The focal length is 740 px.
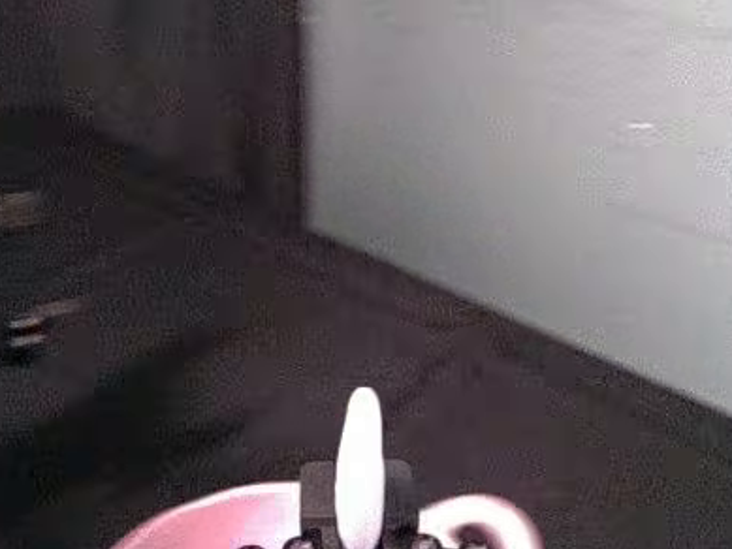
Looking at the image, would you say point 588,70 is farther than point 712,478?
Yes

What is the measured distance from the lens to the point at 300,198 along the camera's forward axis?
0.999 m

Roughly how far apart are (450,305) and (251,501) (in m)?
0.247

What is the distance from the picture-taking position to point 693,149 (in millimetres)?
697

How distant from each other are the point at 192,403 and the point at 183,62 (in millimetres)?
538

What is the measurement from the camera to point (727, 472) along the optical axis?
1.394 ft

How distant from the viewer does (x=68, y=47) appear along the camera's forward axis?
0.789 m

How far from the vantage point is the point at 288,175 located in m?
0.960

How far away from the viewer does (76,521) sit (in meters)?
0.375

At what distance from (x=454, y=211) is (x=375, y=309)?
1.276 ft

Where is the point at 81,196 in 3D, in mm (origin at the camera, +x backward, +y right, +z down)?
(-640, -253, -69)

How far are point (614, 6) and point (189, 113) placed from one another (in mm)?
499

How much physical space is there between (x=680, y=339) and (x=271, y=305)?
47.6cm

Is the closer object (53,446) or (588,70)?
(53,446)

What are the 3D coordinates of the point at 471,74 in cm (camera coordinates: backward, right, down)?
(-79.2, 11.3, -21.6)

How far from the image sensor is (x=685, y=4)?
25.27 inches

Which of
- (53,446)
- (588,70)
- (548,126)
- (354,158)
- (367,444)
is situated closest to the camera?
(367,444)

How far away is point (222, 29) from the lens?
84.9cm

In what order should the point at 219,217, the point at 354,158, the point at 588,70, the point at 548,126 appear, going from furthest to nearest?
the point at 354,158 > the point at 548,126 > the point at 588,70 > the point at 219,217

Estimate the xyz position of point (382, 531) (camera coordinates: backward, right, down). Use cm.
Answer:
(-14.9, 0.3, 5.0)

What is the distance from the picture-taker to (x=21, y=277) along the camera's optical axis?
539 mm

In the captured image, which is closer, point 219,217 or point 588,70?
point 219,217
